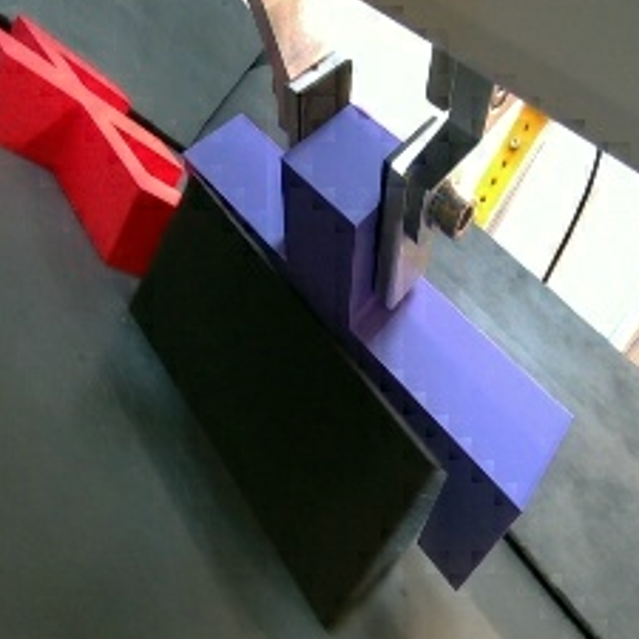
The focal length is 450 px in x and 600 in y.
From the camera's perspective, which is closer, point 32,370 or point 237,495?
point 32,370

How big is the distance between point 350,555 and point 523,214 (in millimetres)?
615

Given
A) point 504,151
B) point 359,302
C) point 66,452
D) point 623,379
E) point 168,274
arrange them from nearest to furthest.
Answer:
point 66,452
point 359,302
point 168,274
point 623,379
point 504,151

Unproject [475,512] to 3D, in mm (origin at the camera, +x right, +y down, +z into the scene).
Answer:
(46, 43, 130)

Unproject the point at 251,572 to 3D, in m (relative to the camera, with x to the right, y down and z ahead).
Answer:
(-0.019, 0.053, 0.122)

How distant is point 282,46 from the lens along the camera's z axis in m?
0.122

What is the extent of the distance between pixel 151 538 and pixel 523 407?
107 millimetres

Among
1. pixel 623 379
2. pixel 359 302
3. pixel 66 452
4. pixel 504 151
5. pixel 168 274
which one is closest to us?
pixel 66 452

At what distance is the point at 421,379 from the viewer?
13.4cm

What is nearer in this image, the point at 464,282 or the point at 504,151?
the point at 464,282

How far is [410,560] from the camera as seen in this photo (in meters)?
0.194

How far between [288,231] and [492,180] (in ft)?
1.505

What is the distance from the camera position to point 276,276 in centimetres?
14.8

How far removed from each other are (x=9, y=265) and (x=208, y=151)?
0.078 meters

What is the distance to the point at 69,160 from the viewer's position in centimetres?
21.5

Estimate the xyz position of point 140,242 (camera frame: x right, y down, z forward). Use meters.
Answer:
(-0.080, -0.026, 0.199)

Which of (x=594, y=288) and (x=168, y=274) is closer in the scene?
(x=168, y=274)

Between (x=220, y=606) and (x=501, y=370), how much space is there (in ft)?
0.313

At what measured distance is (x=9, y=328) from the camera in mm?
125

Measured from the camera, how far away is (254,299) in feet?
0.497

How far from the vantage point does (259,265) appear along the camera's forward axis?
152mm

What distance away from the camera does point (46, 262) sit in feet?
0.528

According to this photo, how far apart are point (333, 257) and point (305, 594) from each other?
0.246 ft
